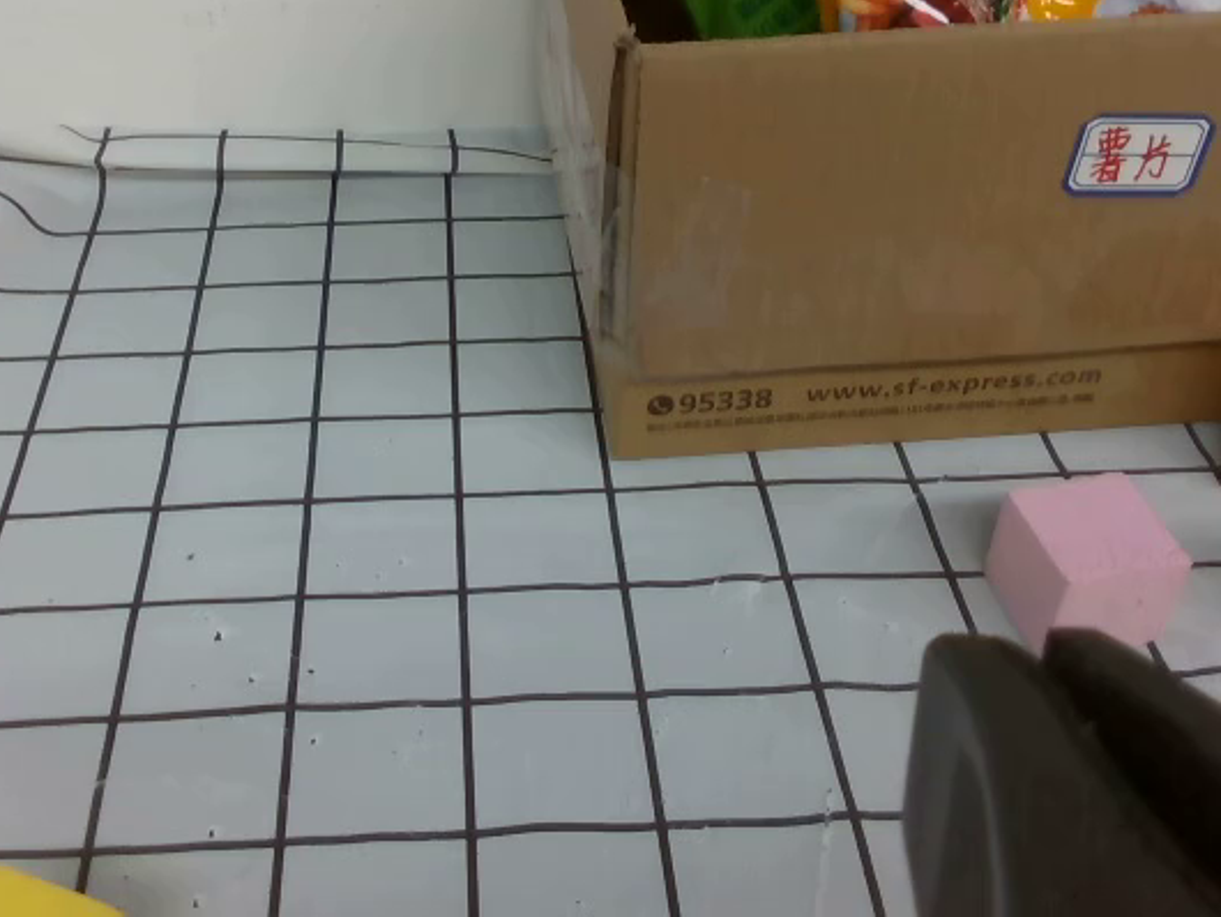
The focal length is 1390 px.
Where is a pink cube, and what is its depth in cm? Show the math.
Pixel: (1088, 563)
Edges: (984, 565), (1189, 560)
Size in pixels = sqrt((1189 - 984)^2 + (565 - 560)^2) = 205 px
Physical size ≈ 5.6 cm
Depth = focal length * physical size / size in pixels = 1390 * 5.6 / 205 = 38.0 cm
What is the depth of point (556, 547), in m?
0.44
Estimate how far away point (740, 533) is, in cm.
44.1
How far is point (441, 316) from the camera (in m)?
0.54
